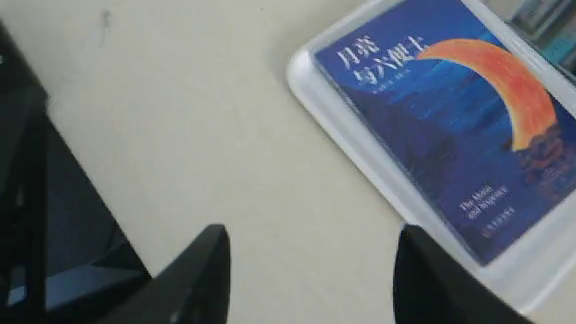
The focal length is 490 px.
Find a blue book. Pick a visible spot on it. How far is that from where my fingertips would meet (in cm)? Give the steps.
Where the fingertips would meet: at (316, 259), depth ≈ 12.0 cm
Blue book: at (487, 145), depth ≈ 39.7 cm
Ahead = object depth − fingertip depth = 39.7 − 12.0 = 27.7 cm
Right of the fingertips ≈ 13.6 cm
Down from the fingertips ≈ -1.9 cm
Distance = √(ahead² + right² + down²) = √(27.7² + 13.6² + (-1.9)²) = 30.9 cm
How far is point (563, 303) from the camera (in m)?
0.37
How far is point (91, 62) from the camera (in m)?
0.42
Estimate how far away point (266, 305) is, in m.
0.08
